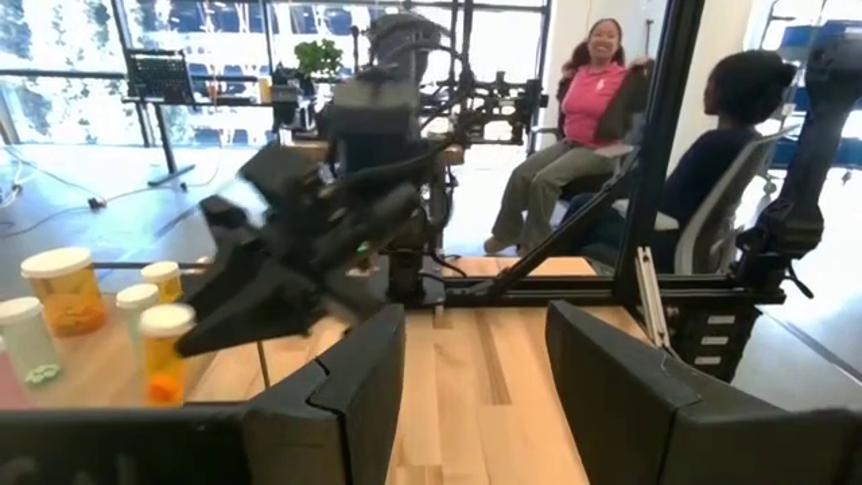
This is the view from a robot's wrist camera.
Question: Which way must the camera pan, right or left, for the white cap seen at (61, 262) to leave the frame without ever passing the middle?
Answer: right

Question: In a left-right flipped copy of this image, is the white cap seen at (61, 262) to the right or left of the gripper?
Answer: right

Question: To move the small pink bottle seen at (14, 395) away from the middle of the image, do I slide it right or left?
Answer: left

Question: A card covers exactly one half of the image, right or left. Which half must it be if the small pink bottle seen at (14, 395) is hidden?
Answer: left

